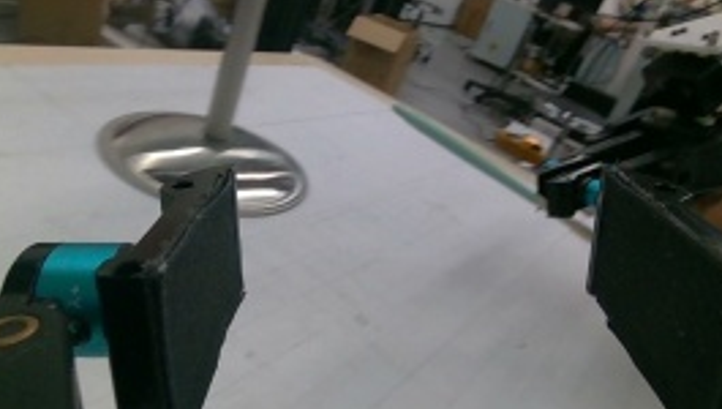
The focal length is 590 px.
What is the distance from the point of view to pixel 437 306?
363 mm

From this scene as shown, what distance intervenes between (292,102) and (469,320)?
32.8 centimetres

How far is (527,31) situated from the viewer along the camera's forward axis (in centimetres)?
373.3

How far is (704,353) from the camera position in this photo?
0.243 ft

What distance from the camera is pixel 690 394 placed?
7.7 centimetres

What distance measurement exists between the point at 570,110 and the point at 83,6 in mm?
1779

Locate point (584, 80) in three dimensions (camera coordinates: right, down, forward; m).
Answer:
(1.274, -0.708, 3.342)

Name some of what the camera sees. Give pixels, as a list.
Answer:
- steel stand [205,159]

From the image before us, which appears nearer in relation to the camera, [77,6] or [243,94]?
[243,94]

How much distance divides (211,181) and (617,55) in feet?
11.806

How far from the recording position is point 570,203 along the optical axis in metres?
0.334

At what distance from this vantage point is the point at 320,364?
284 mm

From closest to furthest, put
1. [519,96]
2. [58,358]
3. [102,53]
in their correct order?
[58,358] → [102,53] → [519,96]

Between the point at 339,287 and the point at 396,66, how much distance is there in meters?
2.689

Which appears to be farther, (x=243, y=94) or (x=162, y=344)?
(x=243, y=94)

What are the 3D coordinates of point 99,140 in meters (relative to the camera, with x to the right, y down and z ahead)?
(-0.174, -0.043, 0.391)

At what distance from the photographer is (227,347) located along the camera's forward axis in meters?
0.272

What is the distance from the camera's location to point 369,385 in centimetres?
28.2
